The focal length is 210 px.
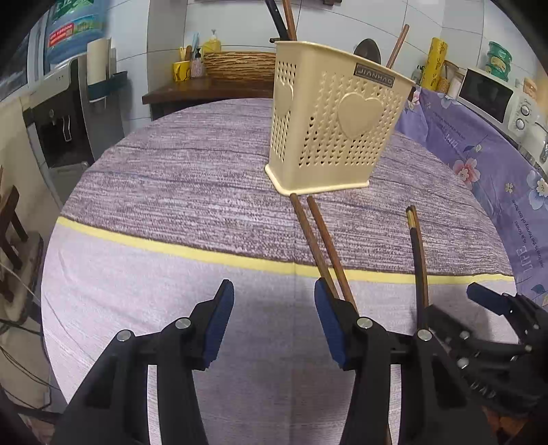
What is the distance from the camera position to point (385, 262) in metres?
0.18

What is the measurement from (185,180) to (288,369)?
21.3 centimetres

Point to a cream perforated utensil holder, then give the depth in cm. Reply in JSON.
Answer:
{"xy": [337, 116], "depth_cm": 16.3}

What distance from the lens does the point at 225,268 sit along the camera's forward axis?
6.18 inches

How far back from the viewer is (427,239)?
208 mm

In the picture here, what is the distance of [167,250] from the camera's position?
15.9cm

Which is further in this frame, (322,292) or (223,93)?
(223,93)

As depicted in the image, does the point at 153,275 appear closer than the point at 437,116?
Yes

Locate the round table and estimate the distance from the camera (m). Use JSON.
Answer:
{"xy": [171, 192], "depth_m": 0.206}

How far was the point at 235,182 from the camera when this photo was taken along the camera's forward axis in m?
0.23

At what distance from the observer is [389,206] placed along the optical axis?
0.24 m

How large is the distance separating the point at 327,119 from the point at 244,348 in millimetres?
191

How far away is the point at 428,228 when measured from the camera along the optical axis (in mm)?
222

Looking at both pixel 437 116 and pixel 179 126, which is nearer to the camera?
pixel 179 126

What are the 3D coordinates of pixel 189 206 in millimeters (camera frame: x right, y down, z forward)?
(-84, -23, 195)

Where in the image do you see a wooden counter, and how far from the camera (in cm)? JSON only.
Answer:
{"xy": [206, 91], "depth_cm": 58.9}

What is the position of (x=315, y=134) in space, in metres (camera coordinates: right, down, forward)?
(0.037, -0.086, 0.174)

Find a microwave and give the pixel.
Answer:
(493, 92)

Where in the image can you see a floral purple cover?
(480, 151)

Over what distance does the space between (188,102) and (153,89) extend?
216 mm

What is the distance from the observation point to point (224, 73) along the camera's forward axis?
0.59 metres

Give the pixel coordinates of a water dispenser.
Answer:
(62,103)

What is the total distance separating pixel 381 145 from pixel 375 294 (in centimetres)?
16.7
